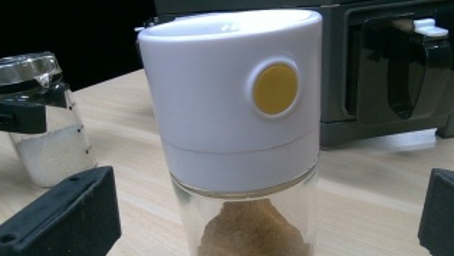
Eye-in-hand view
Question: Switching this landscape shot to portrait by rotating it 90 degrees to the right, is the shaker at 233,62 above or below the jar at 22,78?
Answer: Below.

Question: If you stuck a marker halfway between the jar at 22,78 and the shaker at 233,62, which side of the marker would the jar at 22,78 be on, right or left?
Answer: Left.

